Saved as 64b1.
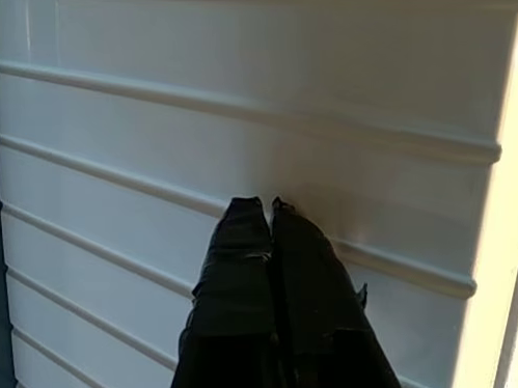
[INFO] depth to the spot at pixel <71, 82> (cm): 18.1
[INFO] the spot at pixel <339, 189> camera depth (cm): 12.7
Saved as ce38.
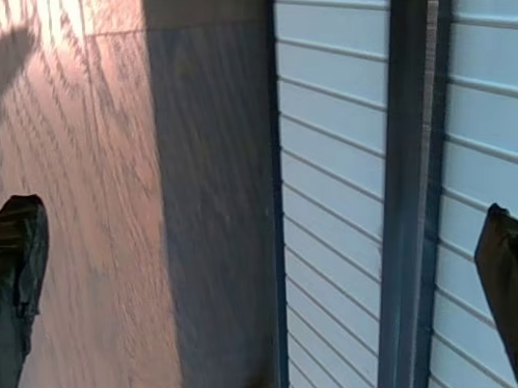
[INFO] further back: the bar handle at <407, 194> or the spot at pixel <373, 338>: spot at pixel <373, 338>
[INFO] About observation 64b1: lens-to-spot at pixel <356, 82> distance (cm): 12.2
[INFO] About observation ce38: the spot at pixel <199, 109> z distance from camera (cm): 50.9
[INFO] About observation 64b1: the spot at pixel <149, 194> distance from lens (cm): 16.7
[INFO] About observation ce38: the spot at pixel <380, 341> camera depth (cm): 30.8
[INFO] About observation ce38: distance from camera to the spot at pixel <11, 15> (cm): 43.8
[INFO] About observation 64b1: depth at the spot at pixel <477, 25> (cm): 10.8
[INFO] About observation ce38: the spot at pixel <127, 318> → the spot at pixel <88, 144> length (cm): 14.6
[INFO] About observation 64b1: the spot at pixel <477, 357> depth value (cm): 12.5
